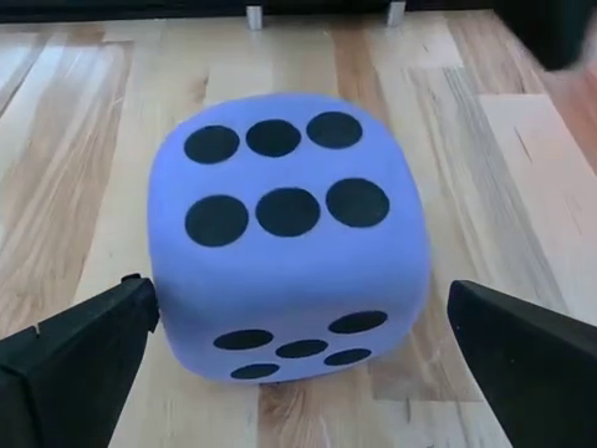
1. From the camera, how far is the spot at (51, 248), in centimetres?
Around 19.4 centimetres.
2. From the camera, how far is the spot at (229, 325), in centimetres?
Around 10.1 centimetres.
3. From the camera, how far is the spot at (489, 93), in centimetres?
Around 26.7 centimetres.
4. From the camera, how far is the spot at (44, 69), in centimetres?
Around 28.1 centimetres.
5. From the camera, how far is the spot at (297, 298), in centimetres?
Around 9.9 centimetres.
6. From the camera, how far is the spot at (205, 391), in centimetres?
Around 15.7 centimetres.
